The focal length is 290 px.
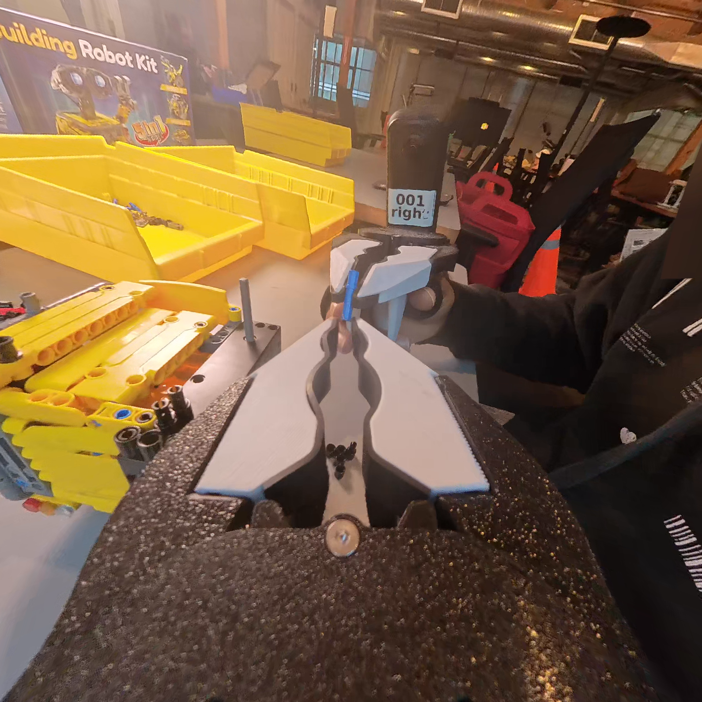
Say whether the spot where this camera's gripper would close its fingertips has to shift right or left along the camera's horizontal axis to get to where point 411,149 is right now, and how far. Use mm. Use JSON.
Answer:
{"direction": "right", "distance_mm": 45}

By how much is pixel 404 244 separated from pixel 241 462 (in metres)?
0.199

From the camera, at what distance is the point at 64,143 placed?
1.378 feet

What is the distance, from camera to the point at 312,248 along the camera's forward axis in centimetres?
47.3

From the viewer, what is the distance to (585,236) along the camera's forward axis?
2.984m

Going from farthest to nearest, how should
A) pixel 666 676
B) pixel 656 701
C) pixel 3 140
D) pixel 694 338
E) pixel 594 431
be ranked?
1. pixel 3 140
2. pixel 594 431
3. pixel 694 338
4. pixel 666 676
5. pixel 656 701

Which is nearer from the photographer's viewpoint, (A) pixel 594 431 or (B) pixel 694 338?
(B) pixel 694 338

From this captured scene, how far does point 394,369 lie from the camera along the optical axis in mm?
100

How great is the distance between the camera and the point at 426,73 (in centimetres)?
481.5

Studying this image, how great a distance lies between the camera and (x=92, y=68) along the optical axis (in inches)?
17.48

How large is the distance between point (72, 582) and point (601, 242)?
400.9cm

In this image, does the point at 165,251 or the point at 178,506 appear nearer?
the point at 178,506

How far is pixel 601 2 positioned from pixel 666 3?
2.470ft

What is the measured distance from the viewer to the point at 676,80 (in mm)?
4258

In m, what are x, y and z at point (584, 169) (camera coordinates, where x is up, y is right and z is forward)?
(0.553, 0.710, 0.895)

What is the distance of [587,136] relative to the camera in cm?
451.1

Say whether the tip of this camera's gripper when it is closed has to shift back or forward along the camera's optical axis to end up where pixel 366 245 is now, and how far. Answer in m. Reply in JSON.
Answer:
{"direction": "forward", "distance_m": 0.050}

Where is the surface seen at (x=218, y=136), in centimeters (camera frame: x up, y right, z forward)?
(56.9, -35.2, 78.1)

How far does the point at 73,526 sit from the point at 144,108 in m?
0.657

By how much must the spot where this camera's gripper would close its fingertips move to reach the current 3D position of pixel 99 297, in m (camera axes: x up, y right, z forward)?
(0.013, -0.132, 0.002)

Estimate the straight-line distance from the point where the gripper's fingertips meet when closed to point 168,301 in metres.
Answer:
0.121

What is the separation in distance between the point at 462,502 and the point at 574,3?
715.4 centimetres

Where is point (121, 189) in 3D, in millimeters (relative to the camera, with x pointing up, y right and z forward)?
(268, -381, 490)

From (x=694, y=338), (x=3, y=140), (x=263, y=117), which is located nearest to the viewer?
(x=694, y=338)

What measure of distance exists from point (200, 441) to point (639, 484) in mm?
223

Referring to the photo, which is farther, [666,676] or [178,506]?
[666,676]

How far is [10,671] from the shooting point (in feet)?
0.406
